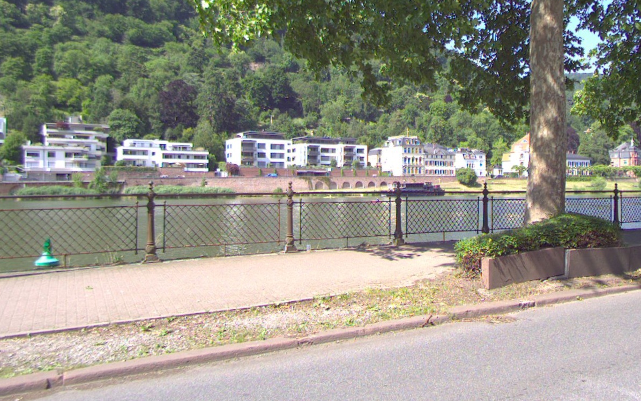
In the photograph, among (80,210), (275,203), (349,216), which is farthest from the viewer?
(349,216)

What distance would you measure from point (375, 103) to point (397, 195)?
6.95 feet

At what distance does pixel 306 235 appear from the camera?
10.4 meters

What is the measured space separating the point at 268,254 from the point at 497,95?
10.2m

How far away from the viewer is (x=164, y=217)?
923 cm

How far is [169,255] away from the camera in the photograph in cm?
939

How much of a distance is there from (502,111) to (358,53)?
357 inches

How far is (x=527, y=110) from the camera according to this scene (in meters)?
8.74

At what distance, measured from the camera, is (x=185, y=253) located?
9.48 metres

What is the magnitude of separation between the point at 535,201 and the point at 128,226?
265 inches

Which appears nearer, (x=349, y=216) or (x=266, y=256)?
(x=266, y=256)

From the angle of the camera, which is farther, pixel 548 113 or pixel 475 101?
pixel 475 101

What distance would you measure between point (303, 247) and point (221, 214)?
1685 millimetres

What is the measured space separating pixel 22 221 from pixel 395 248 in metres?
6.17

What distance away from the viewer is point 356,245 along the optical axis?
10406 millimetres

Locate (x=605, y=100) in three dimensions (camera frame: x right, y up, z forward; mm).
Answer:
(11738, 3935, 20668)

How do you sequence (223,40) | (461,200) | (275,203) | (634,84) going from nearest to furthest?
1. (223,40)
2. (275,203)
3. (461,200)
4. (634,84)

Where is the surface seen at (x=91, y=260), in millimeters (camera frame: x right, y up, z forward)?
(-3700, -920, 8993)

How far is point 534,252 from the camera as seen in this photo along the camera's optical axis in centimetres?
744

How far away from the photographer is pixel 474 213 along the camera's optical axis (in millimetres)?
12260

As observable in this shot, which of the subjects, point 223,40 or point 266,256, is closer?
point 223,40

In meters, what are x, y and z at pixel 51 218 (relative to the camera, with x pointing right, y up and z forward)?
(-4.03, -0.25, 8.33)

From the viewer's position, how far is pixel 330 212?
1060cm
